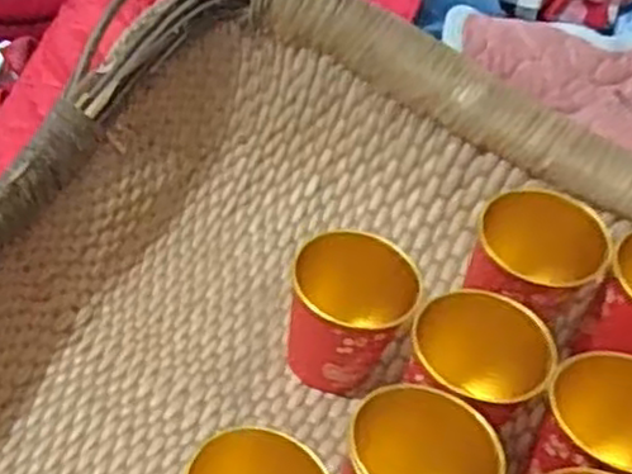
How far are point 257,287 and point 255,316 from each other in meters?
0.025

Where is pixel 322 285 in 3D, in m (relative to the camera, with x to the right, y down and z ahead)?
(0.000, 0.029, 0.521)

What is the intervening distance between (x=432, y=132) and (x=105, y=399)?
0.301m

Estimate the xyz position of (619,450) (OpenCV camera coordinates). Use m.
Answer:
(0.158, 0.119, 0.526)

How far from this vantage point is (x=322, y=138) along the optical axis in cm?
64.2

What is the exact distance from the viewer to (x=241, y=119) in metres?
0.621

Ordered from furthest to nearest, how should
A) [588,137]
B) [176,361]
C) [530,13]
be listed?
[530,13] > [588,137] > [176,361]

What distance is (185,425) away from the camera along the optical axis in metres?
0.517

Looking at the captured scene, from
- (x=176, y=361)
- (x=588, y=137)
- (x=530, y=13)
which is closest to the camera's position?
(x=176, y=361)

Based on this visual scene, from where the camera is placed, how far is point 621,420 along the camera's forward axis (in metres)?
0.511

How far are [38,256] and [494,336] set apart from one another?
0.873ft

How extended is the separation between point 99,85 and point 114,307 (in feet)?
0.474

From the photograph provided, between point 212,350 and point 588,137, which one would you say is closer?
point 212,350

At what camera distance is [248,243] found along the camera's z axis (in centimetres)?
61.8

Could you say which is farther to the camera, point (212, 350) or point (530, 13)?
point (530, 13)

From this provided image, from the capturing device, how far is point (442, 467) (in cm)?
46.0

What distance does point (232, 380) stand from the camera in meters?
0.546

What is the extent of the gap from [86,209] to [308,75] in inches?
7.65

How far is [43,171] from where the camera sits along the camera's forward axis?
0.492 m

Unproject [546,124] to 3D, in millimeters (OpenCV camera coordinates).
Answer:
(144, -74, 638)

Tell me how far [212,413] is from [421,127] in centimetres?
25.8

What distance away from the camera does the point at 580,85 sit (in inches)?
35.86
